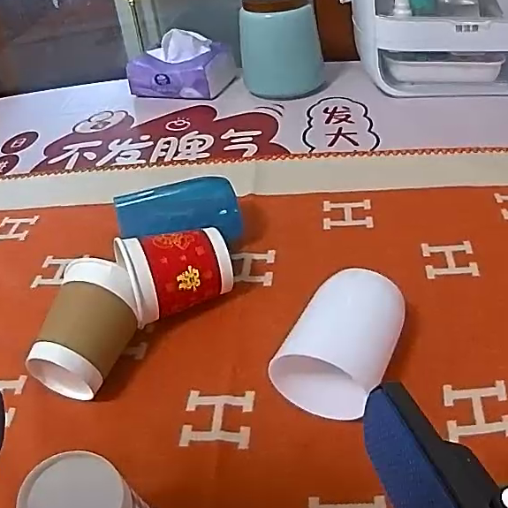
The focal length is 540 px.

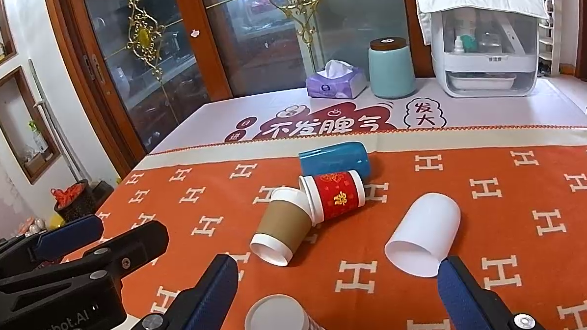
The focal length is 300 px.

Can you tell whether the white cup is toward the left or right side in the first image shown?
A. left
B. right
B

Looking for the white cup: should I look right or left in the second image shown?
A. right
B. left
A

